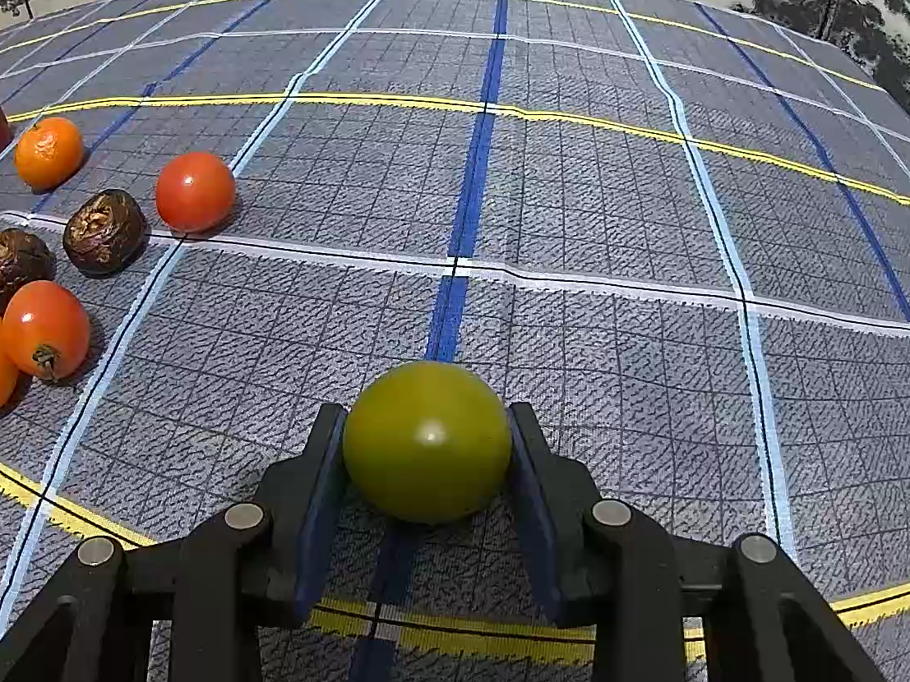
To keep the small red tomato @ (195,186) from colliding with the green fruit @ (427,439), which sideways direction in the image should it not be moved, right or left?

right

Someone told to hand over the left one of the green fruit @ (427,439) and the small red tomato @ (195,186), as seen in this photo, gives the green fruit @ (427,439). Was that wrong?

yes

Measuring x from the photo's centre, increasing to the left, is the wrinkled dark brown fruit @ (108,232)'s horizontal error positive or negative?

positive

